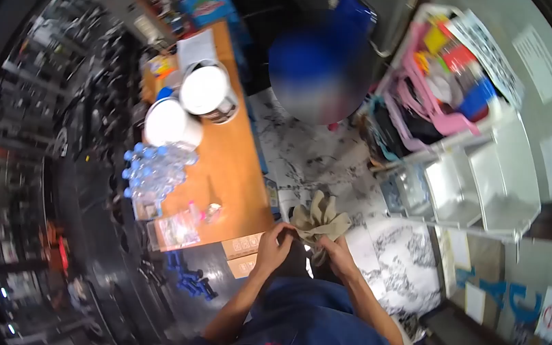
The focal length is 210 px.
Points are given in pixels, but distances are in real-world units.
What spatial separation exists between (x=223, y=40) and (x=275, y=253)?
112.9cm

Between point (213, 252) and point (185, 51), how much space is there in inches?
63.62

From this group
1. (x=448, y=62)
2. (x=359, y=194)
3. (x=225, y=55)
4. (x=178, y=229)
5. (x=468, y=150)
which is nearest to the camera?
(x=448, y=62)

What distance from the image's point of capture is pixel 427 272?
1.419m

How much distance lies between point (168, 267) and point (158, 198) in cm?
125.8

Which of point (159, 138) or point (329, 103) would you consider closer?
point (159, 138)

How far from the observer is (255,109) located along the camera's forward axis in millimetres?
1763

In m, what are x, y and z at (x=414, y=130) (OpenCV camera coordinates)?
(0.621, -0.191, 0.787)

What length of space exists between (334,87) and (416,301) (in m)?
2.127

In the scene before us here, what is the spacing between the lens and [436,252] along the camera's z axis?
4.534ft

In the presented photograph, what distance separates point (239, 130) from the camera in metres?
0.888

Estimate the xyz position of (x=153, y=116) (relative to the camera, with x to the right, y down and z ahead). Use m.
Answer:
(-0.512, -0.232, 0.752)

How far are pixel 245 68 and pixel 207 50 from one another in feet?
2.656

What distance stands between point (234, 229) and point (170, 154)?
0.409 metres

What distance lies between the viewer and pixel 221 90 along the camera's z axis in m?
0.722

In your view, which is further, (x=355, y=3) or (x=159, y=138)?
(x=355, y=3)

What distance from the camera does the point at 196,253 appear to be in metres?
1.753

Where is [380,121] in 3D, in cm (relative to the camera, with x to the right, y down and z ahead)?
(56.4, -27.9, 101.7)

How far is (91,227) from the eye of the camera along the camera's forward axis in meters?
1.999

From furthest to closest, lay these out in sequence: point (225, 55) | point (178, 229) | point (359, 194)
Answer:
1. point (359, 194)
2. point (225, 55)
3. point (178, 229)

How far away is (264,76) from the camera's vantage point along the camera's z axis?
6.111 feet

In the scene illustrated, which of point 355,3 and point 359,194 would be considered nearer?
point 355,3

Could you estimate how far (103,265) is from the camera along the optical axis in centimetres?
201.3
